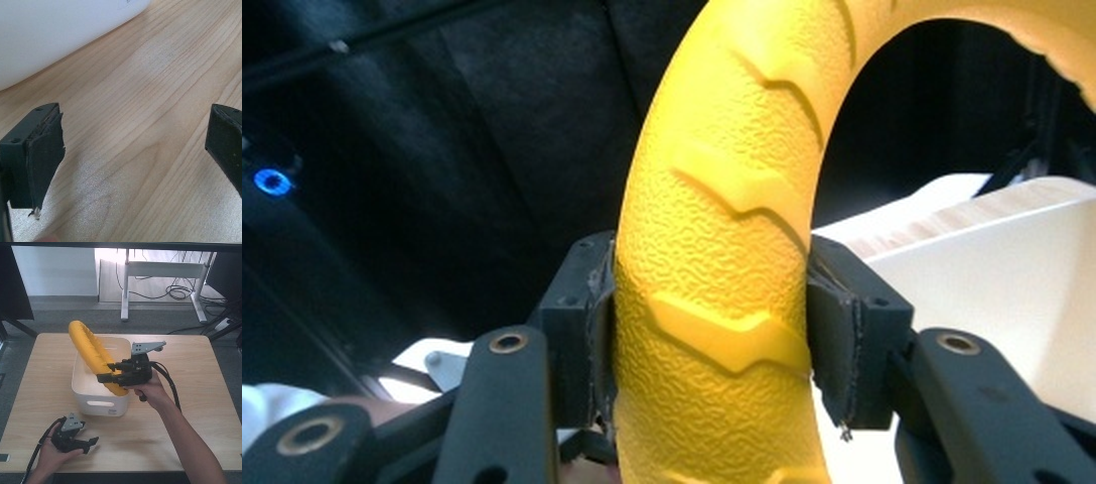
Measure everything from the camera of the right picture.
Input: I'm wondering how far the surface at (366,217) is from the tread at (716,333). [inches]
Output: 52.6
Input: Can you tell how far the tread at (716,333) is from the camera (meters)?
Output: 0.077
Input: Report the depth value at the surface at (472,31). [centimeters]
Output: 94.6
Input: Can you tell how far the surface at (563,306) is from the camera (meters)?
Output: 0.073
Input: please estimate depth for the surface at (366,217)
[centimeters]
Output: 114.1
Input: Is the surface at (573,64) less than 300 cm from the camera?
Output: yes
